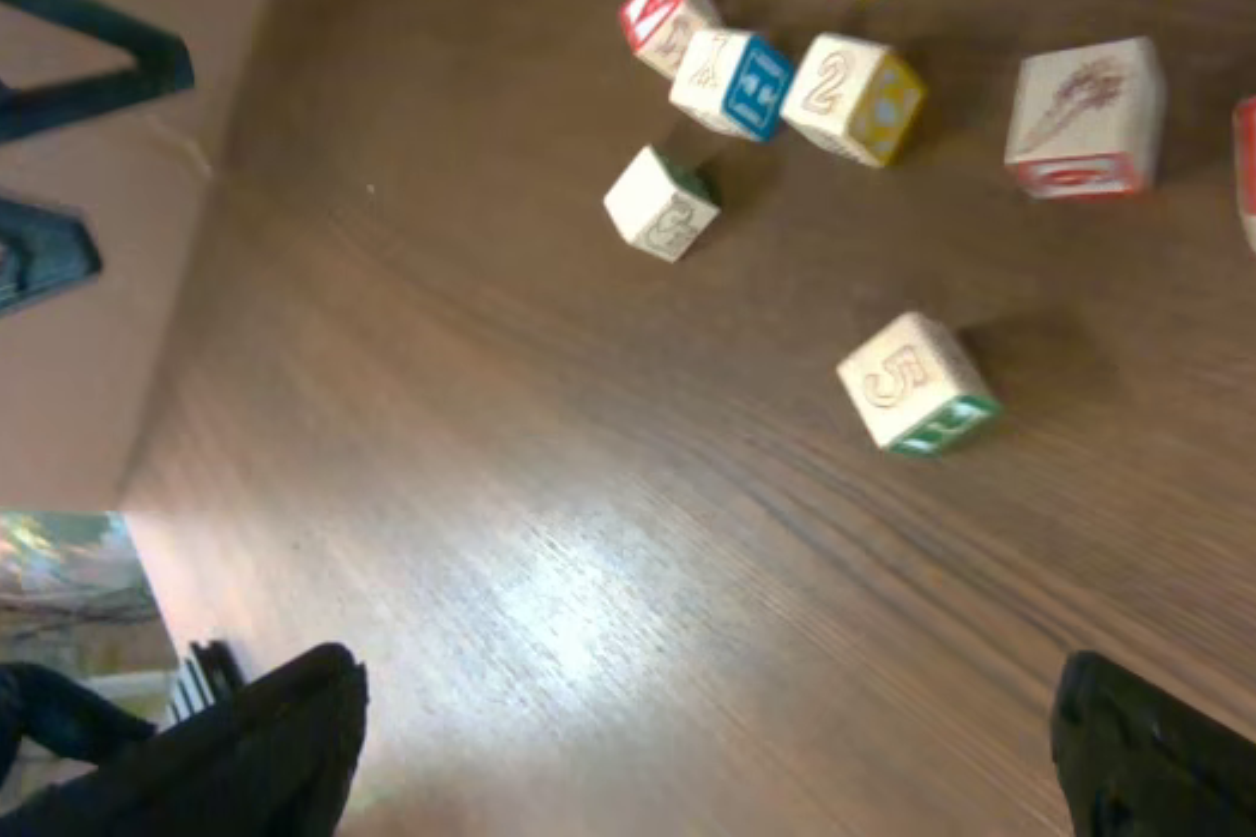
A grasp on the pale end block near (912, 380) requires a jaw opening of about 4 centimetres.
